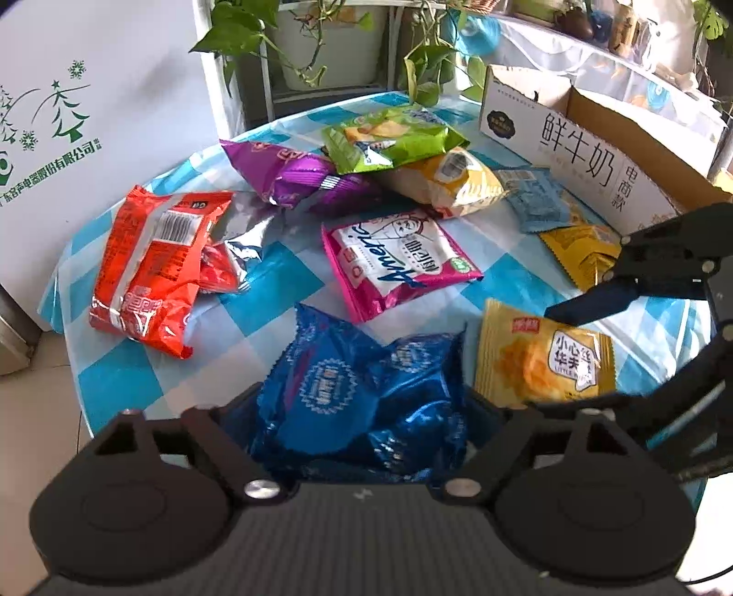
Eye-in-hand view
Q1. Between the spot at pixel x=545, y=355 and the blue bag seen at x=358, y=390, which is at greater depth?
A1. The spot at pixel x=545, y=355 sits farther back.

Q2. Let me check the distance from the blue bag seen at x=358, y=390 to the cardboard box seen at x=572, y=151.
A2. Roughly 291 millimetres in a straight line.

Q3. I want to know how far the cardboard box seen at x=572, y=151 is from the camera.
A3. It's 245 millimetres away.

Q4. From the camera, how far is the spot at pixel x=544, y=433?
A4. 80 millimetres or so.

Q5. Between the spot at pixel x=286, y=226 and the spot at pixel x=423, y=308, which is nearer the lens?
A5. That's the spot at pixel x=423, y=308.

